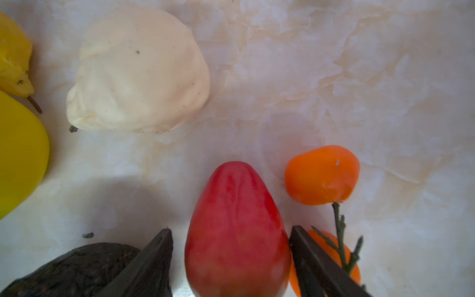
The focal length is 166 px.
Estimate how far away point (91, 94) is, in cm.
7.8
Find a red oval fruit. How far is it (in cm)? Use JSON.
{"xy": [236, 200], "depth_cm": 9.1}
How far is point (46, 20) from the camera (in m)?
0.14
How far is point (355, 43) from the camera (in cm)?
13.8
